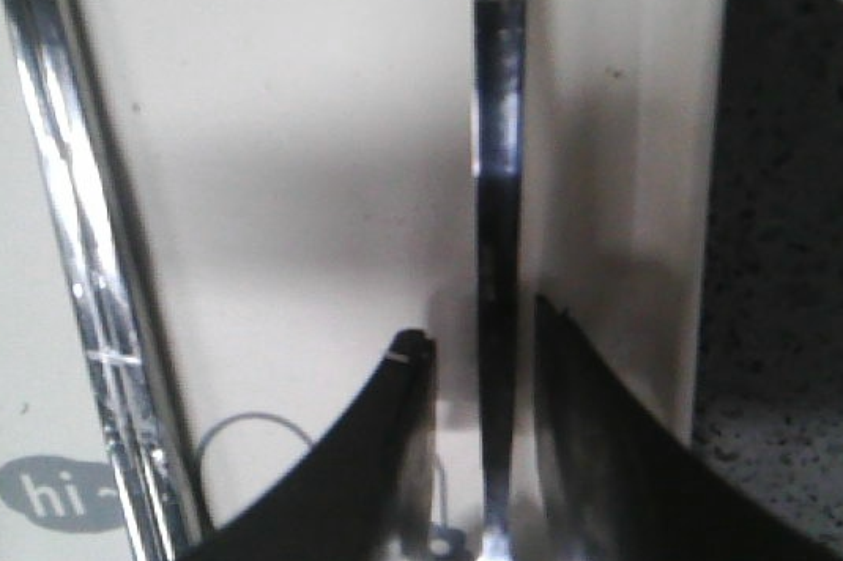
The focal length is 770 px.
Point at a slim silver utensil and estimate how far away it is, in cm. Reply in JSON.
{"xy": [158, 497], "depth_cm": 14.6}
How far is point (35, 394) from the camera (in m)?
0.143
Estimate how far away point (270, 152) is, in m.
0.122
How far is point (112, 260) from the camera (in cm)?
13.0
